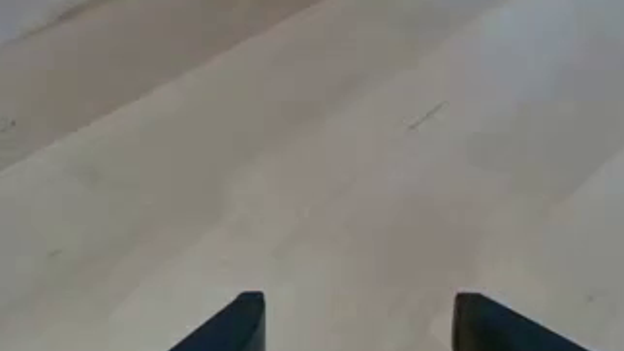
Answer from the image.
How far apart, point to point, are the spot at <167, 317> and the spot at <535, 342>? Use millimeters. 166
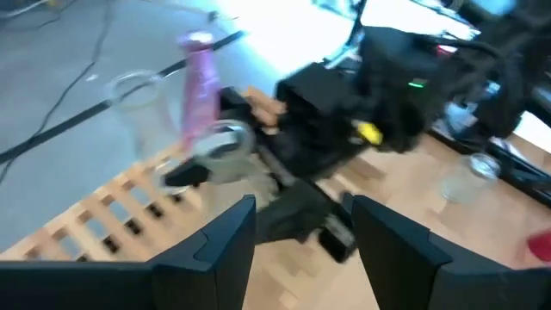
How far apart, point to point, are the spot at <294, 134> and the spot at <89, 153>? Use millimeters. 1663
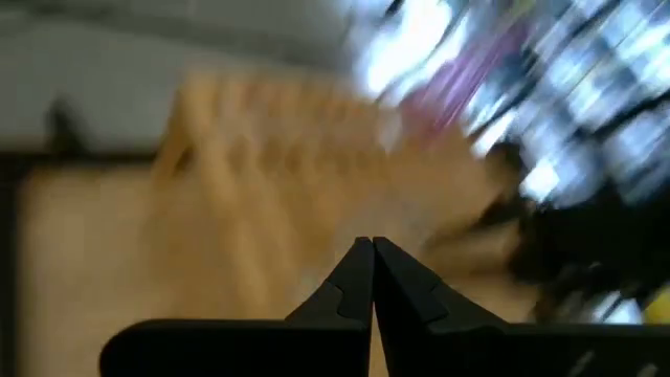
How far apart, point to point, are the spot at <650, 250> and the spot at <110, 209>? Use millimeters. 463
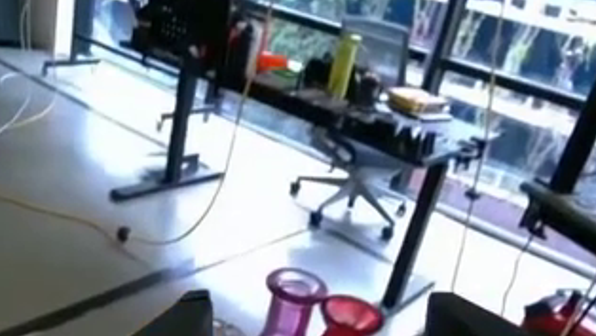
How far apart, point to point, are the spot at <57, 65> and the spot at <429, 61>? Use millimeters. 2969
